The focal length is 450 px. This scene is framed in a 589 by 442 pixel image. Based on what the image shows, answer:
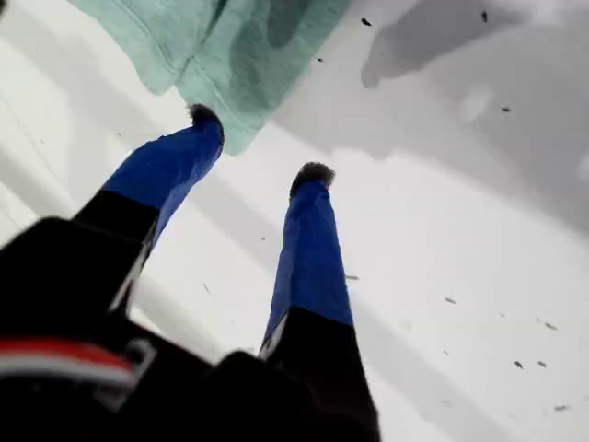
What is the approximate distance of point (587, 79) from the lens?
12.6cm

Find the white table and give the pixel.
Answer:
(479,267)
